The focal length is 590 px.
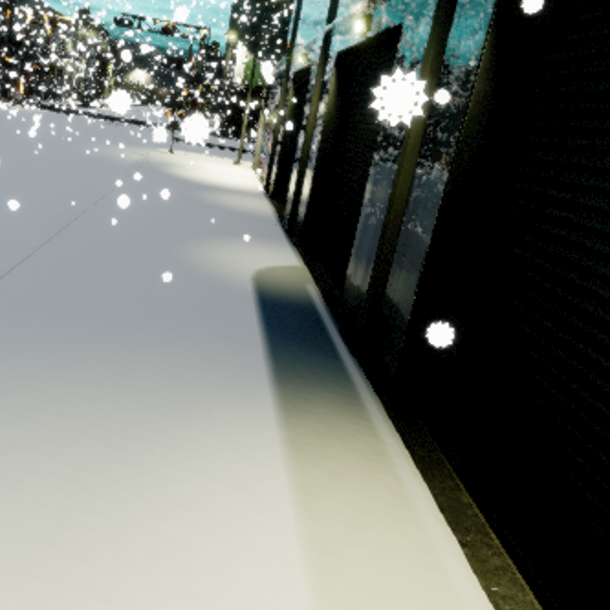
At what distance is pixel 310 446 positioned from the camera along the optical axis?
18.1ft

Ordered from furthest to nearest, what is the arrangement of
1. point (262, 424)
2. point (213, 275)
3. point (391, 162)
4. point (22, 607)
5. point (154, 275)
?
point (213, 275) > point (154, 275) > point (391, 162) > point (262, 424) > point (22, 607)

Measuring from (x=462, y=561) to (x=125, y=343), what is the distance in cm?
423

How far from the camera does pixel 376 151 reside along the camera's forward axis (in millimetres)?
8967

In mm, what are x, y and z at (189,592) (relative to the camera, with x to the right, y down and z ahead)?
(-724, 1761, 3548)

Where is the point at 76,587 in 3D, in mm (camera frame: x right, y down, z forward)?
(-1375, 1680, 3363)

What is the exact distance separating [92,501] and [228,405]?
6.45ft

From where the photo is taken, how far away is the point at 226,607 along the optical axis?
138 inches

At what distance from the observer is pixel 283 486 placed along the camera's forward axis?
189 inches

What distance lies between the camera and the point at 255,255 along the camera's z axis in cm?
1232

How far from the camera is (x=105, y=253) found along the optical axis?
10.2 metres

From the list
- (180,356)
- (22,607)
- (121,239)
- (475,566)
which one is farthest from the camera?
(121,239)

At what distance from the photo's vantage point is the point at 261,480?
15.7 ft

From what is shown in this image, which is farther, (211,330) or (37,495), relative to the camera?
(211,330)

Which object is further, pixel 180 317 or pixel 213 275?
pixel 213 275

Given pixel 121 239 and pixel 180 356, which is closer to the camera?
pixel 180 356

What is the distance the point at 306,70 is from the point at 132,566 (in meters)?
18.1

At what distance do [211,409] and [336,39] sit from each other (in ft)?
35.0

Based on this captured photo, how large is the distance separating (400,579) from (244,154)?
41.5 m

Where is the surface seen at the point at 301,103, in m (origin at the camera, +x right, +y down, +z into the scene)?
(-0.24, -6.87, 20.03)

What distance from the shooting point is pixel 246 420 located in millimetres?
5678

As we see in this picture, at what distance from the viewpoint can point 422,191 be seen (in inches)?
271

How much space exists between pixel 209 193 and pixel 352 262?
11473 millimetres
